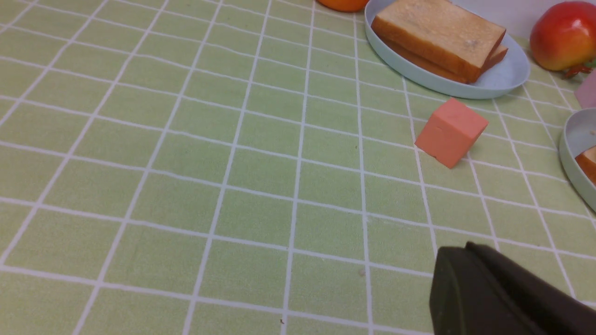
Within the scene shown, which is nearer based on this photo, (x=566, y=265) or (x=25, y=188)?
(x=25, y=188)

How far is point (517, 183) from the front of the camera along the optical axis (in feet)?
1.178

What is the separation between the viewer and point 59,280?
0.209 m

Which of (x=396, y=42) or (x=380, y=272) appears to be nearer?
(x=380, y=272)

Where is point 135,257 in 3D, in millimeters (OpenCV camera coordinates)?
(-89, 46, 227)

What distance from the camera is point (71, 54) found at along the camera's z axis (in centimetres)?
33.5

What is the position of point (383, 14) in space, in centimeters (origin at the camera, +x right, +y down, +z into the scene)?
(8.5, -16.5, 43.8)

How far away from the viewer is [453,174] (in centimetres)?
34.6

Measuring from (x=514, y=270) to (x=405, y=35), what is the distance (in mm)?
367

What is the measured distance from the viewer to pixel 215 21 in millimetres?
427

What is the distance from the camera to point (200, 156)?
29.1 cm

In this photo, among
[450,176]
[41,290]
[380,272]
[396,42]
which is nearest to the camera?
[41,290]

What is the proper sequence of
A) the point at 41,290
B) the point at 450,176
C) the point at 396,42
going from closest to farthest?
the point at 41,290 < the point at 450,176 < the point at 396,42

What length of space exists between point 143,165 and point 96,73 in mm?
105

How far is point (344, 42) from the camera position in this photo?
0.464 m

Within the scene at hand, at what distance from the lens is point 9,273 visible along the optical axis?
205mm

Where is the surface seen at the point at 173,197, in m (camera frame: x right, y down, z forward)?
(-0.079, 0.015, 0.261)

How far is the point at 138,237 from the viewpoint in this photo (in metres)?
0.236

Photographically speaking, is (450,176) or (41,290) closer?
(41,290)

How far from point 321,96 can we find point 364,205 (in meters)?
0.126

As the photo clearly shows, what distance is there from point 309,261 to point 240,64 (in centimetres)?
21.0

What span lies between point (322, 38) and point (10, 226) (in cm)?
34.2

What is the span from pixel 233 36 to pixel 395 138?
188 mm
